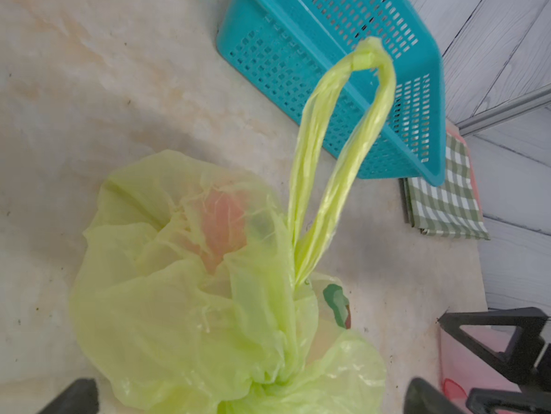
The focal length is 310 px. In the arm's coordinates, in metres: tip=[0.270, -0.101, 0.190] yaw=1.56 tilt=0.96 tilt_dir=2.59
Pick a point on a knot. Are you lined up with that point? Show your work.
Knot: pixel (271, 386)
Spot straight below the gripper: (97, 345)
Gap right in the picture ≈ 0.039 m
Gap up in the picture ≈ -0.009 m
Picture right, in the arm's axes = (cos(yaw), sin(yaw)) = (cos(1.56), sin(1.56)) = (0.011, 1.000)
Picture up, in the arm's axes = (-sin(yaw), cos(yaw)) = (-1.000, 0.011)
Move = gap right · picture right + gap up · picture up = 0.039 · (0.011, 1.000) + (-0.009) · (-1.000, 0.011) = (0.009, 0.039) m
Goal = tip + move = (0.270, -0.101) + (0.009, 0.039) = (0.279, -0.062) m
Distance to move = √(0.009² + 0.039²) = 0.040 m
Lined up (within 0.02 m)? 0.040 ≥ 0.02, so no
